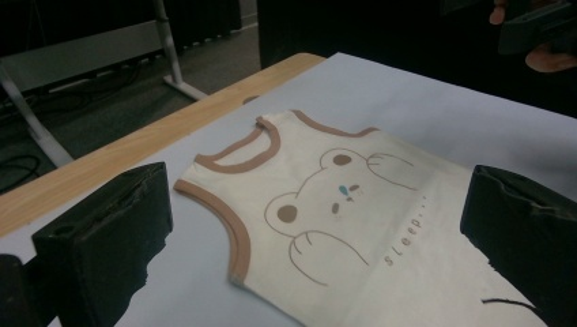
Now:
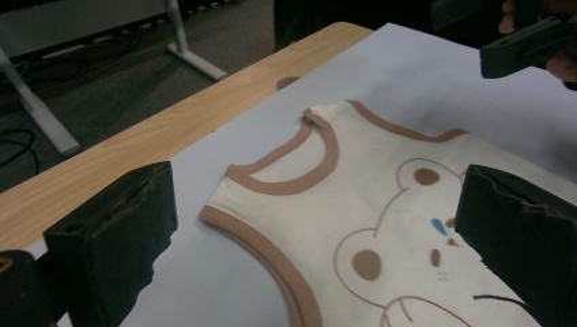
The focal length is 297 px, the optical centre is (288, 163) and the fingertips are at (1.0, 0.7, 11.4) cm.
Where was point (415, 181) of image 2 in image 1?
[333, 163]
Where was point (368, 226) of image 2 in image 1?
[292, 191]
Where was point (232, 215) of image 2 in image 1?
[196, 185]
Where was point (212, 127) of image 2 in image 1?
[189, 132]
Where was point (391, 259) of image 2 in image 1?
[304, 210]
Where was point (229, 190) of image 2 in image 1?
[196, 170]
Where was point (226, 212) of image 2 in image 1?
[192, 183]
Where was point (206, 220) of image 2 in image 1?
[178, 188]
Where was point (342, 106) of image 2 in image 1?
[287, 114]
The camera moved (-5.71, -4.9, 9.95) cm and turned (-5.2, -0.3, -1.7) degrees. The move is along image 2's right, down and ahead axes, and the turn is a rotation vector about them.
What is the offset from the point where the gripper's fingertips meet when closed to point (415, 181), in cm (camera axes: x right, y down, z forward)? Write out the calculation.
Same point in image 1: (333, 163)
Lens distortion: small
With the camera's turn undone = (333, 163) rotated by (5.2, 0.3, 1.7) degrees = (335, 137)
Parallax in x = 335 − 415 = -80 px
Pixels from centre = 335 − 288 = 47 px
Depth = (focal length × move right − pixels from centre × move ahead) ÷ parallax = (297 × (-5.71) − 47 × 9.95) ÷ (-80) = (-1695.87 − 467.65) ÷ (-80) = -2163.52 ÷ (-80) = 27.0 cm
Right of the camera = (x − centre x) × depth ÷ focal length = (415 − 288) × 27.0 ÷ 297 = 11.5 cm
Down from the camera = (y − centre y) × depth ÷ focal length = (181 − 163) × 27.0 ÷ 297 = 1.6 cm
Offset = (right, down, depth) − fingertips = (11.5, 1.6, 27.0) − (1.0, 0.7, 11.4) = (10.5, 0.9, 15.6) cm
Would the fingertips close on that exact spot? no
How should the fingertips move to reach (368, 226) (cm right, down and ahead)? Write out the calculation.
Same point in image 1: (292, 191)
Lens distortion: small
With the camera's turn undone = (292, 191) rotated by (5.2, 0.3, 1.7) degrees = (293, 164)
Parallax in x = 293 − 368 = -75 px
Pixels from centre = 293 − 288 = 5 px
Depth = (focal length × move right − pixels from centre × move ahead) ÷ parallax = (297 × (-5.71) − 5 × 9.95) ÷ (-75) = (-1695.87 − 49.75) ÷ (-75) = -1745.62 ÷ (-75) = 23.3 cm
Right of the camera = (x − centre x) × depth ÷ focal length = (368 − 288) × 23.3 ÷ 297 = 6.3 cm
Down from the camera = (y − centre y) × depth ÷ focal length = (226 − 163) × 23.3 ÷ 297 = 4.9 cm
Offset = (right, down, depth) − fingertips = (6.3, 4.9, 23.3) − (1.0, 0.7, 11.4) = (5.3, 4.2, 11.9) cm
Would the fingertips close on that exact spot? no
